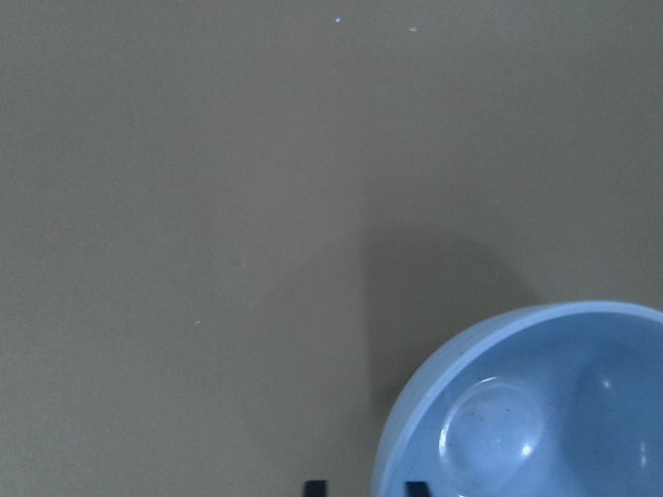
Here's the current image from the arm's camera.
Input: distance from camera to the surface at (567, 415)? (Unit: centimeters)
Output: Approximately 19.0 centimeters.
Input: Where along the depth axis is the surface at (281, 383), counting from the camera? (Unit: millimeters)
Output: That's 190 millimeters.
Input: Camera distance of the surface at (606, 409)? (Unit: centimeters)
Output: Roughly 18.5 centimeters from the viewpoint.
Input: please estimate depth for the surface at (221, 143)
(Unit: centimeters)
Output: 18.1 centimeters or so.
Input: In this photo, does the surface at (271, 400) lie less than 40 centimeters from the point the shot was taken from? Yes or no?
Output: yes
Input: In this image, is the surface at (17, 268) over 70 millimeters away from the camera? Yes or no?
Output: yes
